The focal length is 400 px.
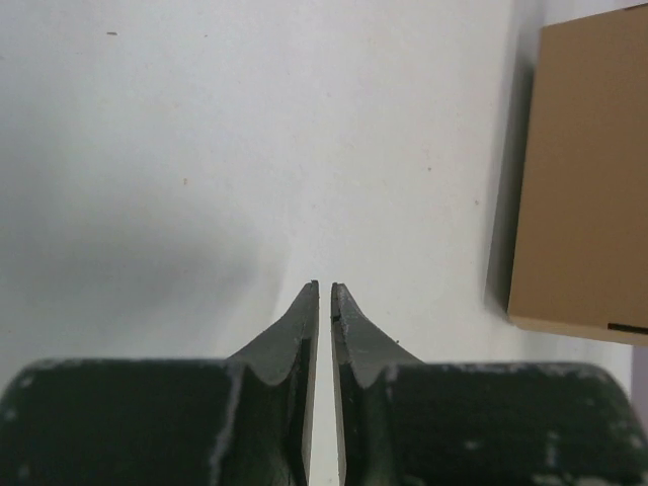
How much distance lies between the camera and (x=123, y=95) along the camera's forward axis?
139 millimetres

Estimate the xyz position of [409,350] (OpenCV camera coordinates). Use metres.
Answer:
(0.051, 0.066, 0.238)

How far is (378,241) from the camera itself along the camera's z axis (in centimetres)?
22.3

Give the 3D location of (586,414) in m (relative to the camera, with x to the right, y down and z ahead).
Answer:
(0.021, 0.014, 0.031)

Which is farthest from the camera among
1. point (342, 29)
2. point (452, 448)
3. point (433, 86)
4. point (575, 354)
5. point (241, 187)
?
point (575, 354)

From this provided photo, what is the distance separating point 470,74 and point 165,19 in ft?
0.754

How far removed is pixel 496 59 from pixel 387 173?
183mm

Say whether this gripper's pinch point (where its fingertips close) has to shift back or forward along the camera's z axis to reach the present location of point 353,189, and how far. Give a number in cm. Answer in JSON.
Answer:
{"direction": "forward", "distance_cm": 6.2}

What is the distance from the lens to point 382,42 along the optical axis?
0.758 ft

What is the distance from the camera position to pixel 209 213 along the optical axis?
15.9cm

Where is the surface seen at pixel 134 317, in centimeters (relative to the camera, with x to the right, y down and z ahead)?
(-6.8, 2.7, 13.9)

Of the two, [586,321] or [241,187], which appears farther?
[586,321]

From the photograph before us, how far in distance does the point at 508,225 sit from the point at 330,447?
234mm

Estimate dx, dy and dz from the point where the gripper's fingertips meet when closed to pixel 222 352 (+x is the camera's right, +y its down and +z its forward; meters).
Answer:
(-0.040, 0.027, 0.011)

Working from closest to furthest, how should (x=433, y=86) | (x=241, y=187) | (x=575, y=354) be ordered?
(x=241, y=187)
(x=433, y=86)
(x=575, y=354)

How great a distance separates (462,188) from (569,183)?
93mm

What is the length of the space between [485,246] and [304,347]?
0.251 m

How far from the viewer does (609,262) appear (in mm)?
272

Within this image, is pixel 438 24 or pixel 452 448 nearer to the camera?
pixel 452 448

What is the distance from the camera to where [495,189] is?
12.47 inches

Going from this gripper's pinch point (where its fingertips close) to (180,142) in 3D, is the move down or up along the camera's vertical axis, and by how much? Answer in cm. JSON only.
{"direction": "up", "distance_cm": 5.6}

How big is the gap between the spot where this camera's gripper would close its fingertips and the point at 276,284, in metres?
0.035

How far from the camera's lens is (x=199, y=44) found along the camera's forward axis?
6.24 inches

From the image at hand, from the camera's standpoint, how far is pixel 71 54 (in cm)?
12.9

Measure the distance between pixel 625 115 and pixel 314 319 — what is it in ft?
1.009

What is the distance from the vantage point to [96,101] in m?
0.133

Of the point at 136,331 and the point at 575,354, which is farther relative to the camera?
the point at 575,354
